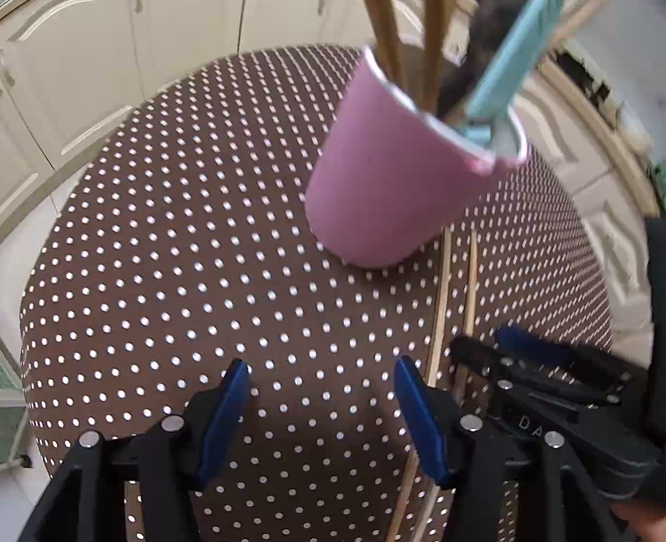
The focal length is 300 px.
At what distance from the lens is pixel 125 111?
31.79 inches

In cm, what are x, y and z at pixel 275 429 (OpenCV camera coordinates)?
(-3.2, 9.0, 15.3)

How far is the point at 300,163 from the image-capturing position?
0.216 meters

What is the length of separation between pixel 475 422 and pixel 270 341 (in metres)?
0.125

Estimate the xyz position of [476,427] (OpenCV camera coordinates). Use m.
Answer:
(0.041, 0.043, 0.070)

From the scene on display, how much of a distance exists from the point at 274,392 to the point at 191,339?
5.7 centimetres

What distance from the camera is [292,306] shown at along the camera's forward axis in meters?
0.180

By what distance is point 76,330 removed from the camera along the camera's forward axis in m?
0.132

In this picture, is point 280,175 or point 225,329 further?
point 280,175

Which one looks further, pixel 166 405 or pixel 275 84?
pixel 275 84

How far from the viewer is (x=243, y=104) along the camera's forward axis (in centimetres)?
22.3

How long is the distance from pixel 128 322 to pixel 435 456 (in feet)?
0.558

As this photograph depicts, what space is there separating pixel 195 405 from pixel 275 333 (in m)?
0.093

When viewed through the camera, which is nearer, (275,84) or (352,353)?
(352,353)

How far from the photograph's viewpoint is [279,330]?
0.173 metres

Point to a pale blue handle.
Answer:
[513, 52]

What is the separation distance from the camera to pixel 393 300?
0.203 meters

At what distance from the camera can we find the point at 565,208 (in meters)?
0.351
